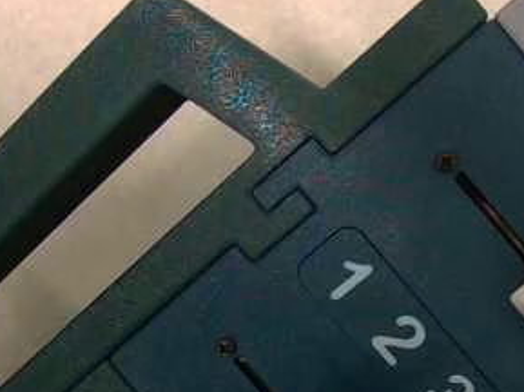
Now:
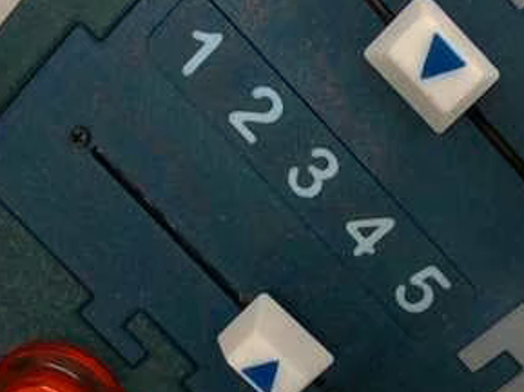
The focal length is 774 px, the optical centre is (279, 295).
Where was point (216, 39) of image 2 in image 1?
[366, 269]
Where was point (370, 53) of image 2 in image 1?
[517, 299]
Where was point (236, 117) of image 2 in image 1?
[379, 340]
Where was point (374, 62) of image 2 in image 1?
[520, 307]
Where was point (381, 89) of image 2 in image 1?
[522, 328]
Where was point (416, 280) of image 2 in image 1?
out of view
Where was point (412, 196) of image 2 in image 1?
out of view
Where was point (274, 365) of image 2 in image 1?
out of view
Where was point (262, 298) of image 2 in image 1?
out of view
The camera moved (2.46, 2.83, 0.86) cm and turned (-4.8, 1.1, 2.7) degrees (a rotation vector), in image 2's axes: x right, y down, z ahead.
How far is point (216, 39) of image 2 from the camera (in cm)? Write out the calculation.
In image 1: (366, 269)
Lens distortion: small
Without the rotation = (366, 269) rotated by (4.8, -1.1, -2.7) degrees = (349, 200)
Disparity in y = 200 - 39 = 161 px
Pixels from centre = 200 - 295 = -95 px
Depth = (focal length · move down - pixels from centre · move ahead) / disparity = (774 · 2.83 - (-95) · 0.86) / 161 = (2190.42 - (-81.7)) / 161 = 2272.12 / 161 = 14.1 cm
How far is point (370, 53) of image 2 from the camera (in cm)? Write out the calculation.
In image 1: (517, 299)
Lens distortion: small
Without the rotation = (517, 299) rotated by (4.8, -1.1, -2.7) degrees = (500, 223)
Disparity in y = 223 - 53 = 170 px
Pixels from centre = 223 - 295 = -72 px
Depth = (focal length · move down - pixels from centre · move ahead) / disparity = (774 · 2.83 - (-72) · 0.86) / 170 = (2190.42 - (-61.92)) / 170 = 2252.34 / 170 = 13.2 cm
